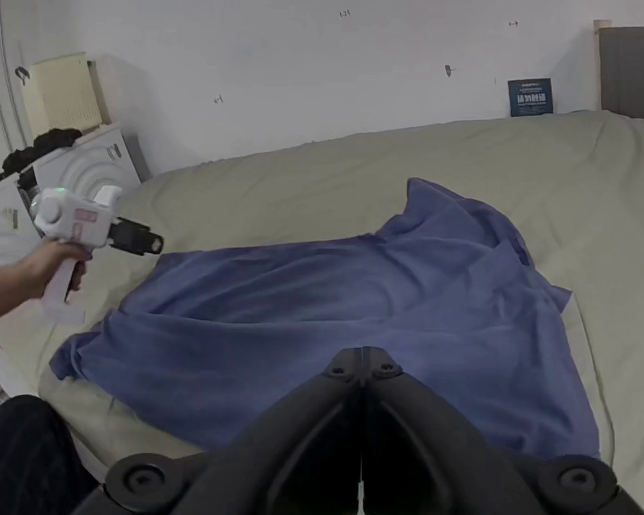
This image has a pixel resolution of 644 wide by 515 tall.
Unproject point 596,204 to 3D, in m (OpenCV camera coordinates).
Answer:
(0.417, -0.069, 0.355)

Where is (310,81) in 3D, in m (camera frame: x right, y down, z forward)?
(-0.058, -0.681, 1.104)

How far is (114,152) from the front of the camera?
1.337 m

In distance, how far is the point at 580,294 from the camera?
0.264 metres

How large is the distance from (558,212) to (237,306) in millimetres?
468

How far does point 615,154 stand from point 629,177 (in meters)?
0.110

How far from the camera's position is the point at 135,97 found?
136.5 cm

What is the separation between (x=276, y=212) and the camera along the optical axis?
64.3 cm

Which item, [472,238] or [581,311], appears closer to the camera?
[581,311]

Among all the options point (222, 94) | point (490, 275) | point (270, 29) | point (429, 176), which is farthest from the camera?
point (222, 94)

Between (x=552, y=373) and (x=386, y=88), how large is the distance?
3.659ft

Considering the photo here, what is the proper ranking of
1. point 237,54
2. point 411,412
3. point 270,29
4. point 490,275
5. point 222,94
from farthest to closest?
point 222,94 → point 237,54 → point 270,29 → point 490,275 → point 411,412

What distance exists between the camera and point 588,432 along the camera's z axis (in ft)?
0.477

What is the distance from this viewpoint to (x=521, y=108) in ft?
3.012

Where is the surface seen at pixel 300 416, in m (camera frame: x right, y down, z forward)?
(-0.006, 0.040, 0.074)

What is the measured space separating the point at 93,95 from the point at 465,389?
6.750ft

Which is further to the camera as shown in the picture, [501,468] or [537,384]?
[537,384]

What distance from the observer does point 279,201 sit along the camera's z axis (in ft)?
2.264

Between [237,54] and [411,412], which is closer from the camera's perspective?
[411,412]

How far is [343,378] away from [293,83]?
1.267 metres

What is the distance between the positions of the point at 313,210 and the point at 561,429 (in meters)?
0.525

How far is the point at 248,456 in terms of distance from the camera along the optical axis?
0.060 meters

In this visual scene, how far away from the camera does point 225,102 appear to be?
125.3 cm
